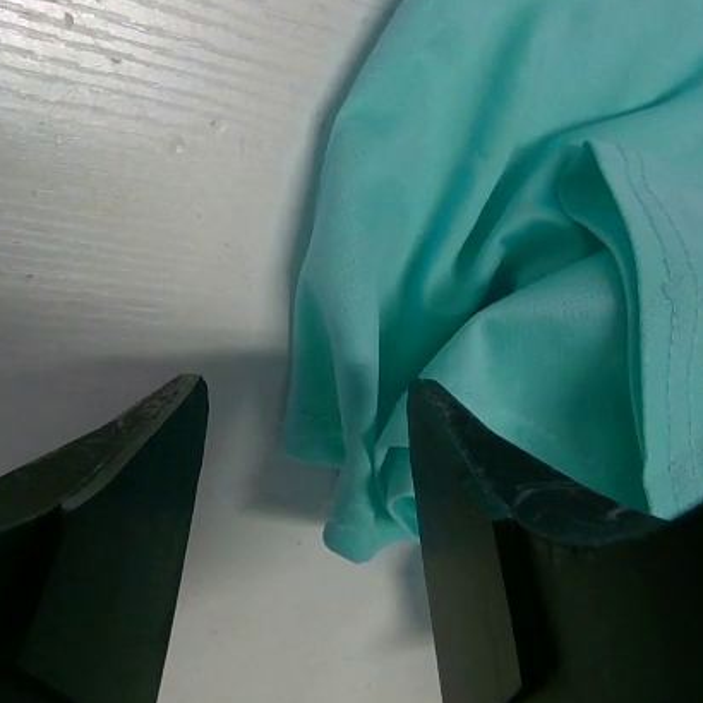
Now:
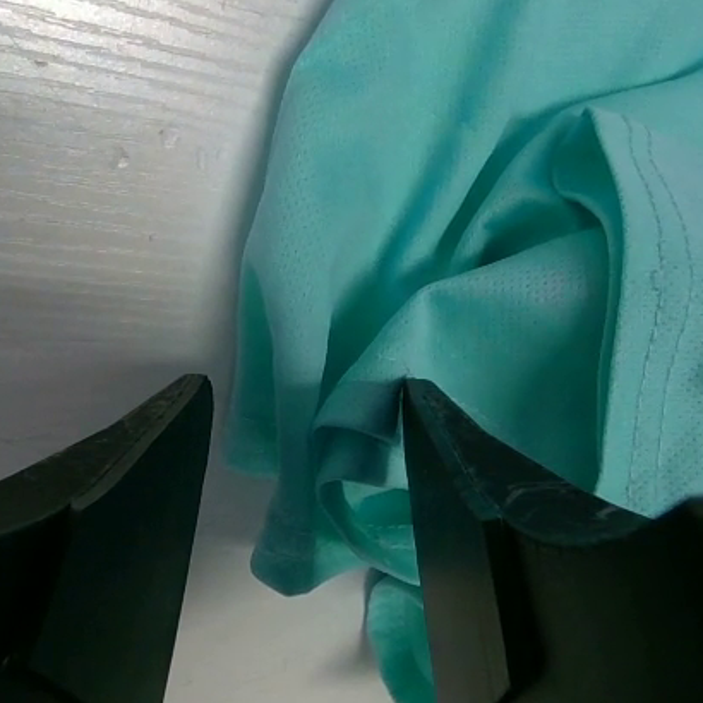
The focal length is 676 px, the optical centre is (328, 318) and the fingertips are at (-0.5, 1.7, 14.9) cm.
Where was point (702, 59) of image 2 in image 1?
[677, 85]
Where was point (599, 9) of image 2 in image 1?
[587, 49]
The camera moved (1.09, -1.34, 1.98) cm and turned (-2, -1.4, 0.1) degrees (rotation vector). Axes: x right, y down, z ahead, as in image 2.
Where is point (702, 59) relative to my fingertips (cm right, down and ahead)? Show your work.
In image 1: (677, 85)
Lens distortion: small
Corrected for the turn = (677, 85) rotated by (2, 1.4, -0.1) degrees = (702, 54)
Disparity in y = 54 - 59 = -5 px, too small to triangulate
Depth by eye ≈ 19.7 cm
Right of the camera ≈ 11.1 cm
Down from the camera ≈ -7.7 cm
Offset = (right, down, depth) - fingertips = (11.1, -7.7, 19.7) - (-0.5, 1.7, 14.9) = (11.6, -9.4, 4.8) cm
Between the fingers? no
